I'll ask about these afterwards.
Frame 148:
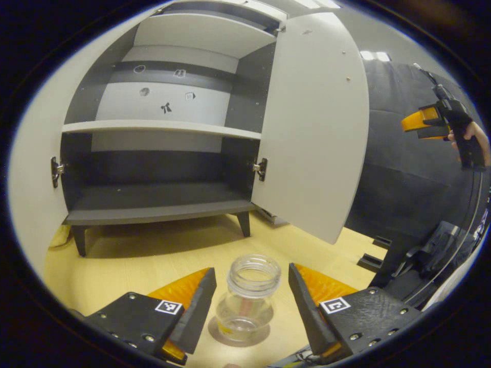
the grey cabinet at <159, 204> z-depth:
38.7 cm
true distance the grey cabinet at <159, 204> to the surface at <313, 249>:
48.4 cm
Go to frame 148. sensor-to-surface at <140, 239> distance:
36.5 cm
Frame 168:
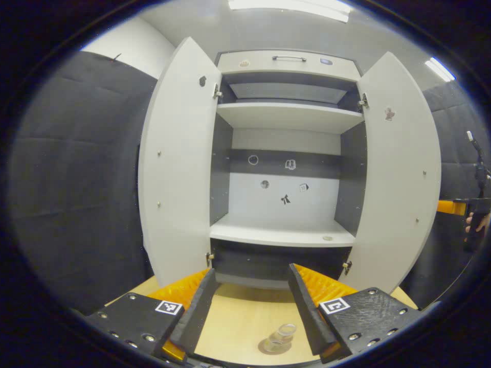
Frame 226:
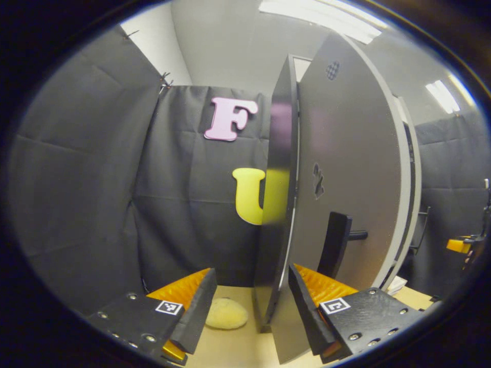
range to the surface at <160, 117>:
79.8 cm
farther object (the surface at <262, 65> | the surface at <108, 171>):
The surface at <262, 65>
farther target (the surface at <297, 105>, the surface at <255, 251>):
The surface at <255, 251>
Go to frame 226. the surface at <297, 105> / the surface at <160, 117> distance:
79.7 cm
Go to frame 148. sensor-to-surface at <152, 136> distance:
49.1 cm
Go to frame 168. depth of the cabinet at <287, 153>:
71.4 cm
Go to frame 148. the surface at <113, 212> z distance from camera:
29.8 cm
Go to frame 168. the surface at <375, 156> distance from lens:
36.2 cm
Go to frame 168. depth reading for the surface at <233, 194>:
79.3 cm
